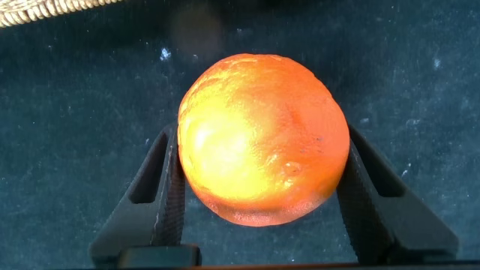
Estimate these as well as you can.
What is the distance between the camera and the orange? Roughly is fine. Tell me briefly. Depth: 0.08 m.
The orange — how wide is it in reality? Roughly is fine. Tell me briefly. 0.06 m, roughly.
